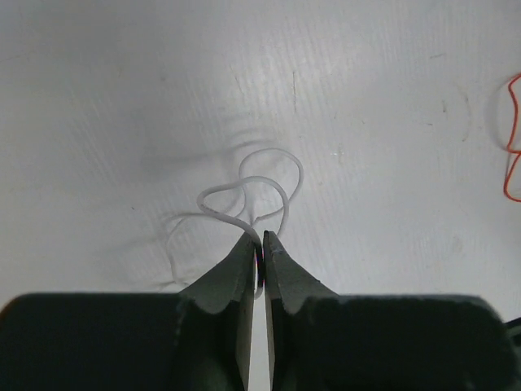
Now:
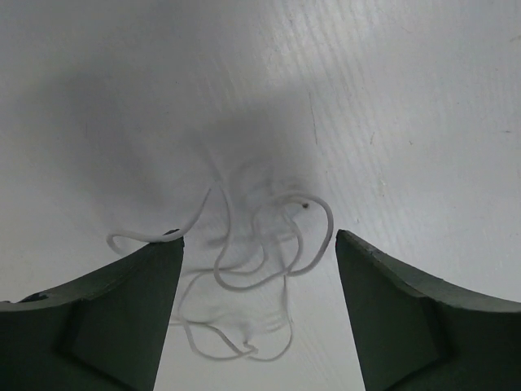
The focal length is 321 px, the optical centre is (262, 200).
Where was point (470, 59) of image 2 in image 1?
[404, 66]
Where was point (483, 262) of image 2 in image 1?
[415, 234]
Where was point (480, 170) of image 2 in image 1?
[412, 152]
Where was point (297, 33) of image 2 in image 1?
[289, 26]
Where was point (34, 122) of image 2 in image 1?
[79, 59]
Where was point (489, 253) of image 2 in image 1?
[419, 226]
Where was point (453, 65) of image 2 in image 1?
[393, 68]
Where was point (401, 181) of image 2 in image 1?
[355, 153]
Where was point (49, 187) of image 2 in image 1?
[76, 117]
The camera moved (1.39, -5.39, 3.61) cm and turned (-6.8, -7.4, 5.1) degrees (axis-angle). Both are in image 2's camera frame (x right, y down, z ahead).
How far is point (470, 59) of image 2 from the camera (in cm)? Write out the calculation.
Same point in image 1: (404, 66)
Lens distortion: small
With the camera's turn undone = (404, 66) rotated by (6.8, 7.4, -5.1) degrees = (452, -9)
Shift in y = -9 - 59 = -68 px
Pixels from centre = -9 - 200 = -209 px
Depth = (focal length × move down - pixels from centre × move ahead) / shift = (321 × (-5.39) - (-209) × 3.61) / (-68) = (-1730.19 - (-754.49)) / (-68) = -975.7 / (-68) = 14.3 cm
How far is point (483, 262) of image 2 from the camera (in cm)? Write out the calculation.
Same point in image 1: (415, 234)
Lens distortion: small
With the camera's turn undone = (415, 234) rotated by (6.8, 7.4, -5.1) degrees = (470, 180)
Shift in y = 180 - 262 = -82 px
Pixels from centre = 180 - 200 = -20 px
Depth = (focal length × move down - pixels from centre × move ahead) / shift = (321 × (-5.39) - (-20) × 3.61) / (-82) = (-1730.19 - (-72.2)) / (-82) = -1657.99 / (-82) = 20.2 cm
